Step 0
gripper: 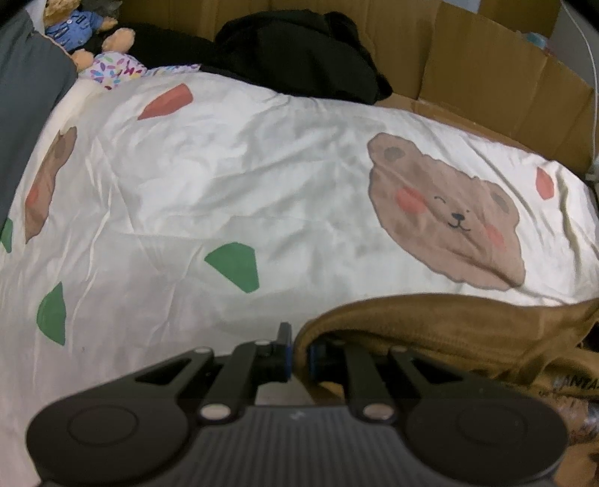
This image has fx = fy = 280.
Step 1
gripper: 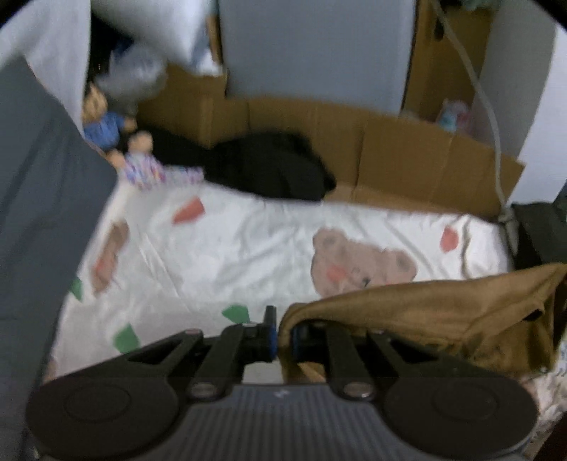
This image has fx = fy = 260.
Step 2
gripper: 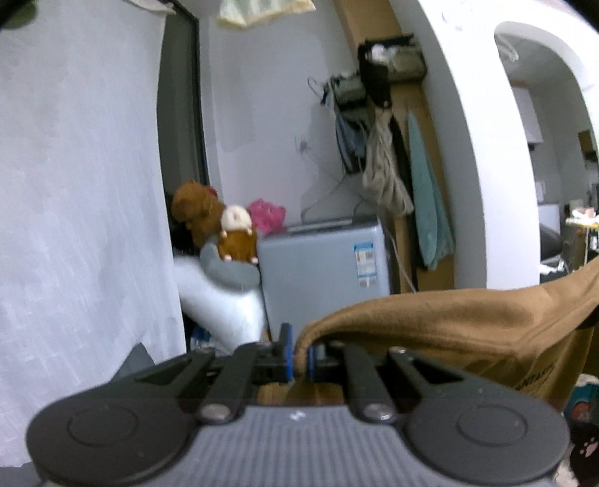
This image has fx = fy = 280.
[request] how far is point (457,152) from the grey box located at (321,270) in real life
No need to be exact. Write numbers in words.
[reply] Twenty-five inches.
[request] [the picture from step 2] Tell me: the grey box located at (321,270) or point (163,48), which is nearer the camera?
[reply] The grey box located at (321,270).
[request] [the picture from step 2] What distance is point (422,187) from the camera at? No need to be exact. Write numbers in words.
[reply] Thirty-seven inches.
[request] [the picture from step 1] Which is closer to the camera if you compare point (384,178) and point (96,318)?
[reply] Point (96,318).
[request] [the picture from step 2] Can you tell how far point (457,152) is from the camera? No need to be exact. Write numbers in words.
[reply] Thirty-one inches.
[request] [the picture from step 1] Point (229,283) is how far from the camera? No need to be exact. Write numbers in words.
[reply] Eighteen inches.
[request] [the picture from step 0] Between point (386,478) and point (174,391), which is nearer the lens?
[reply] Point (386,478).
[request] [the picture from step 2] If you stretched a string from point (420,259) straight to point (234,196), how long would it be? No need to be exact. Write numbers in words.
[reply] Thirty-eight inches.
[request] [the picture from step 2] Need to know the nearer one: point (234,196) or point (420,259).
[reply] Point (420,259).
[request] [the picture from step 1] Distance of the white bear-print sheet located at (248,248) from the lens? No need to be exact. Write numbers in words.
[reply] Twenty inches.
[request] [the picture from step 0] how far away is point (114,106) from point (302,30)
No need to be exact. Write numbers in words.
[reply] Twelve inches.
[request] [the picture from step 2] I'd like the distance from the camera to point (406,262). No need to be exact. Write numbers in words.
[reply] Forty-one inches.
